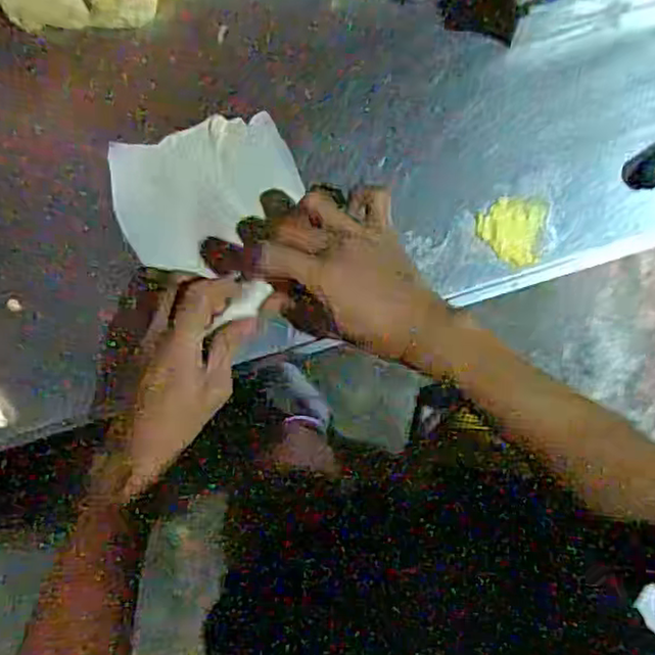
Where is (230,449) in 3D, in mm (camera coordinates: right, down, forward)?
(-72, 93, 507)

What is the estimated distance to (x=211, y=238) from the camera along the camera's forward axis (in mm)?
542

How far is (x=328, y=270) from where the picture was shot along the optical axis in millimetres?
544

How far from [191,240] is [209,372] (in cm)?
10.5

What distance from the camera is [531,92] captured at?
0.519 meters

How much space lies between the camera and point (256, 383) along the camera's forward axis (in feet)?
1.707

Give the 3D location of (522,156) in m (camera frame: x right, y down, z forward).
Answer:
(0.151, -0.127, 0.525)

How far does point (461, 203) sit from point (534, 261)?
0.237 feet

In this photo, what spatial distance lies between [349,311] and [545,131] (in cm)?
20.2

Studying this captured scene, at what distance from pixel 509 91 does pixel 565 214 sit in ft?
0.329

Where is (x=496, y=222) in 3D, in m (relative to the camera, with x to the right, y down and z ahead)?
(0.132, -0.079, 0.524)

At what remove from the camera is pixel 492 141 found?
52.3 centimetres

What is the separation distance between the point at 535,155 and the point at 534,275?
9.1 cm

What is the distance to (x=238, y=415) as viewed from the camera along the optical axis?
51.3 cm

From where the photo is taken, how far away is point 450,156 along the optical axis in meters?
0.533

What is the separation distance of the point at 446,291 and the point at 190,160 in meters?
0.216

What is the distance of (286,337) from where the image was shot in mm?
528

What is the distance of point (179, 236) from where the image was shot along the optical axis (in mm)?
540
